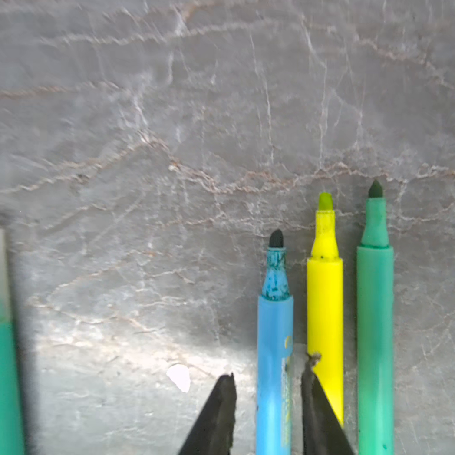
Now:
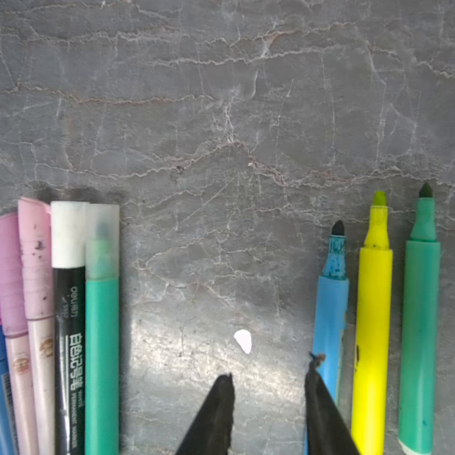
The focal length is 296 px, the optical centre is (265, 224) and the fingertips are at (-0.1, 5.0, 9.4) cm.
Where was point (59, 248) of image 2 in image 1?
out of view
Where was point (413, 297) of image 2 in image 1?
[367, 308]
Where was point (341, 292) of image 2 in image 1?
[282, 314]
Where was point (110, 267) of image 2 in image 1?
out of view
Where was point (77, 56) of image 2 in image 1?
out of view
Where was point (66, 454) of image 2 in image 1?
out of view
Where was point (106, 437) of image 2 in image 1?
out of view
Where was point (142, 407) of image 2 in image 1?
out of view
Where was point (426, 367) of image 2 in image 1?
[384, 384]
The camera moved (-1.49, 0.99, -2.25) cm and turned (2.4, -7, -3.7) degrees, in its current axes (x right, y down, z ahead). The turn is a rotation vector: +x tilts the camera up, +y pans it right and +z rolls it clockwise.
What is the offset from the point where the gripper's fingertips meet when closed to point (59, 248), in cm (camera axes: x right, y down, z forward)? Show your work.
In image 1: out of view, so can't triangulate
Depth ~ 14.5 cm
Right of the camera = (x - centre x) * depth / focal length = (59 - 265) * 14.5 / 296 = -10.1 cm
Down from the camera = (y - centre y) * depth / focal length = (248 - 224) * 14.5 / 296 = 1.2 cm
From the fingertips = (right, down, depth) - fingertips = (-10.1, 1.2, 14.5) - (-0.1, 5.0, 9.4) = (-10.0, -3.8, 5.1) cm
Between the fingers? no
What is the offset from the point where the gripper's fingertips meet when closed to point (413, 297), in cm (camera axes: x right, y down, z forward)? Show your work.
In image 1: (367, 308)
Lens distortion: small
Corrected for the turn = (367, 308) rotated by (-2.4, 7, 3.7) degrees = (405, 334)
Parallax in y = 334 - 297 = 37 px
Pixels from centre = 334 - 224 = 110 px
Depth = (focal length * move down - pixels from centre * move ahead) / parallax = (296 * 0.99 - 110 * (-2.25)) / 37 = (293.04 - (-247.5)) / 37 = 540.54 / 37 = 14.6 cm
Right of the camera ~ 7.3 cm
Down from the camera ~ 3.4 cm
From the fingertips = (right, down, depth) - fingertips = (7.3, 3.4, 14.6) - (-0.1, 5.0, 9.4) = (7.4, -1.6, 5.2) cm
Between the fingers? no
